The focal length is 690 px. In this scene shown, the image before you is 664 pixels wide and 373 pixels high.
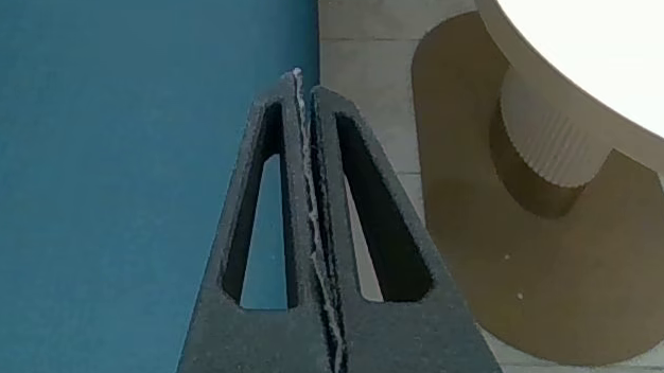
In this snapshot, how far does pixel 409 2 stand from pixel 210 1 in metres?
0.829

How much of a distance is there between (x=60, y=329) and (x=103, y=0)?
40.4cm

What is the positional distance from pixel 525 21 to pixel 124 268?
1.247ft

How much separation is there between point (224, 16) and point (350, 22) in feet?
2.482

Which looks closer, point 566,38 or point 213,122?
point 566,38

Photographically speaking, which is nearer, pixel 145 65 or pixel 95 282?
pixel 95 282

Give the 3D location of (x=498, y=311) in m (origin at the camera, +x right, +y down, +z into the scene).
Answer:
(0.244, 0.184, 1.102)

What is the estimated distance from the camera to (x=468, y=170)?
124.7 cm

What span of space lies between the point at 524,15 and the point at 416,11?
3.884 feet

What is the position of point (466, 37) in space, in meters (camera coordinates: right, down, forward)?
(0.269, -0.306, 1.440)

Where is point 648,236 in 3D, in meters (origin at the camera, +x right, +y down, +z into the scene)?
(0.496, 0.076, 1.186)

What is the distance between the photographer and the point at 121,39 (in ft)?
2.398

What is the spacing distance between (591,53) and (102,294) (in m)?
0.408

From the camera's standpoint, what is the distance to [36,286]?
0.560 m

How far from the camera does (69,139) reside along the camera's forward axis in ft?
2.124

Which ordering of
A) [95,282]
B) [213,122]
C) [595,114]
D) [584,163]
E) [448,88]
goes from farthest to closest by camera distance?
[448,88]
[584,163]
[213,122]
[95,282]
[595,114]

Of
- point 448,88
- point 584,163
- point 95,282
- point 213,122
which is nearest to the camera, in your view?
point 95,282

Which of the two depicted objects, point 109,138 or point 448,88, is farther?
point 448,88

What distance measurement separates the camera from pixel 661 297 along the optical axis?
1.134m

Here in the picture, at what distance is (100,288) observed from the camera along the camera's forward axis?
56.4 cm

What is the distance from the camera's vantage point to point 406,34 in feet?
4.804

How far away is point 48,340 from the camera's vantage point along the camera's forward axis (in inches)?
21.08

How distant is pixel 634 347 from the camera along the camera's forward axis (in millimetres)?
1089
